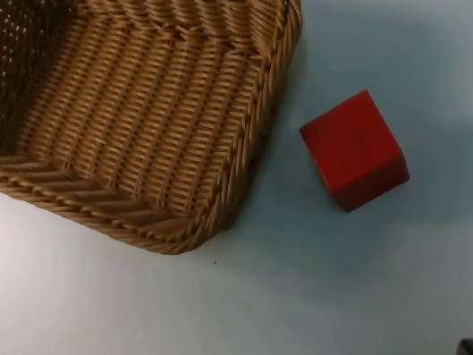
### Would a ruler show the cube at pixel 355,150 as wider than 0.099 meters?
no

